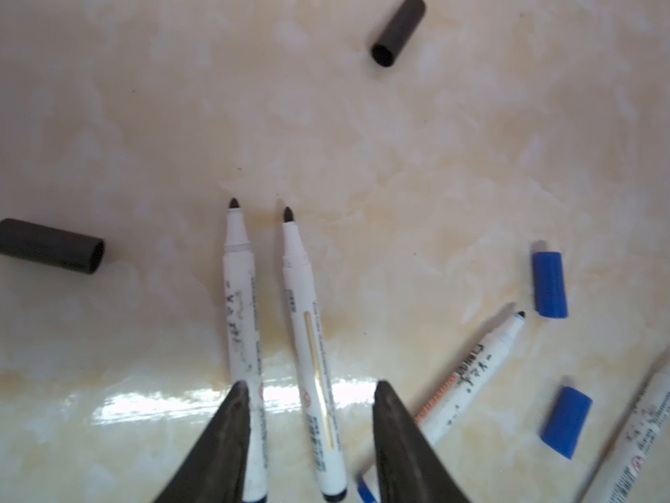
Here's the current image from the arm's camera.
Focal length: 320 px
- How much approach distance remains between the fingertips and the black pen at x=307, y=342 in cm? Format: JSON
- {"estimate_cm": 4.4}
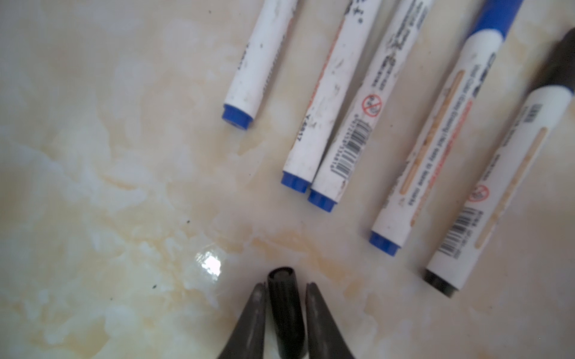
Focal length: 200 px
- How much approach distance remains between the fingertips and the capped black pen in cm? Format: JSON
- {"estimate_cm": 1.9}
